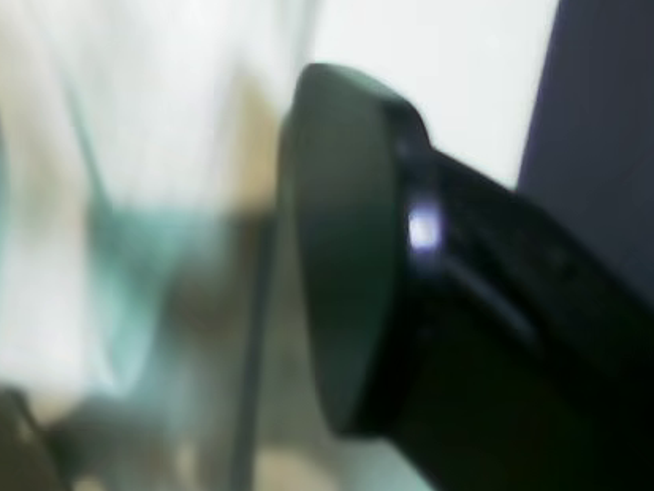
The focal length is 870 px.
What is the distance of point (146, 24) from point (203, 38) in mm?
10

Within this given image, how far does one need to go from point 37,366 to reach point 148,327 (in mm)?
22

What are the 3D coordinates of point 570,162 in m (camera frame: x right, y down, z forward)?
(0.041, -0.015, 0.168)

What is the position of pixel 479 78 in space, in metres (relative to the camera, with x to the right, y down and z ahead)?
(0.025, -0.029, 0.159)

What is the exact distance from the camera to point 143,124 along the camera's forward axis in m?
0.149

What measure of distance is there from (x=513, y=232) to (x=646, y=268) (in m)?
0.098

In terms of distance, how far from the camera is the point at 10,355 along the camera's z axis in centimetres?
15.2

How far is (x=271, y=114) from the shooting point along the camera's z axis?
0.501ft

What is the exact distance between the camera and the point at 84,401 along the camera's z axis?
15.7cm

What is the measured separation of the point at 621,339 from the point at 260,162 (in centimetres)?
9.0

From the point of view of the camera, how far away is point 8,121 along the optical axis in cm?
14.4

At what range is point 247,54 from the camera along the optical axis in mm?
150

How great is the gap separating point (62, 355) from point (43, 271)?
0.053 feet

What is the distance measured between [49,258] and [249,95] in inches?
1.81

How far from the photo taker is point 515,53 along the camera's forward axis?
0.523 ft

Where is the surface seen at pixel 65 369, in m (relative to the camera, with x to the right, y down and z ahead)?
(-0.048, 0.023, 0.155)

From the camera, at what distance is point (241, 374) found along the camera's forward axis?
0.161m

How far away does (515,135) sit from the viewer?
16.2 centimetres
